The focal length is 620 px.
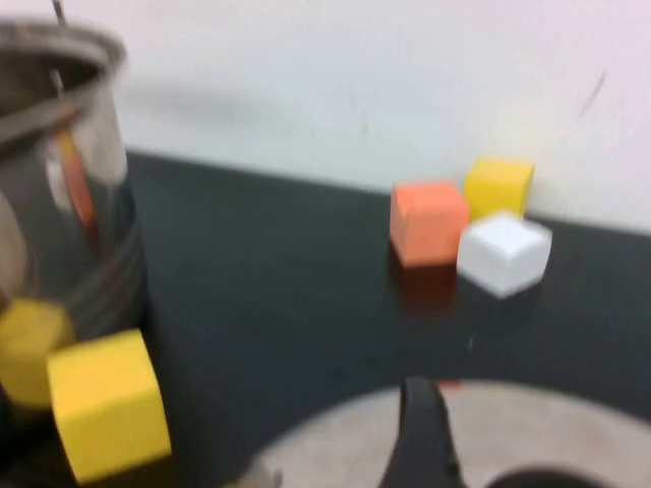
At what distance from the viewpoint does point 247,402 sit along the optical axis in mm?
272

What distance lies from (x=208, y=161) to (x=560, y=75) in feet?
0.897

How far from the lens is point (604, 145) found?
1.276 feet

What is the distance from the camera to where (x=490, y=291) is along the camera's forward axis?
34.3 centimetres

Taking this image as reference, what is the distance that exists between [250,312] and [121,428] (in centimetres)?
10.6

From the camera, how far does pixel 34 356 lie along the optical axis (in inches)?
9.93

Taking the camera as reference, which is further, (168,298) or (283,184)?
(283,184)

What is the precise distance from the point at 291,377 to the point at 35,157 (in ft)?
0.464

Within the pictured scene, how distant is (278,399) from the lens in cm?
27.3

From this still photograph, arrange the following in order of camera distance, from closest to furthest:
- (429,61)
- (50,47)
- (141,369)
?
(141,369) < (50,47) < (429,61)

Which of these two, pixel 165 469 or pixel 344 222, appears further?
pixel 344 222

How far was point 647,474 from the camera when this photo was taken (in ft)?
0.737

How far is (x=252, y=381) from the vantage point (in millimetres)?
283

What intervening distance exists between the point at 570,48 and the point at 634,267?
0.444 feet

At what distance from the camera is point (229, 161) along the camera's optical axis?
505mm

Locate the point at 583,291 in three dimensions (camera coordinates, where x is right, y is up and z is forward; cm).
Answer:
(14.3, -1.9, 34.3)

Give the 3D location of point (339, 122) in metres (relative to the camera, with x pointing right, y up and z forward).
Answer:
(0.011, 0.099, 0.453)
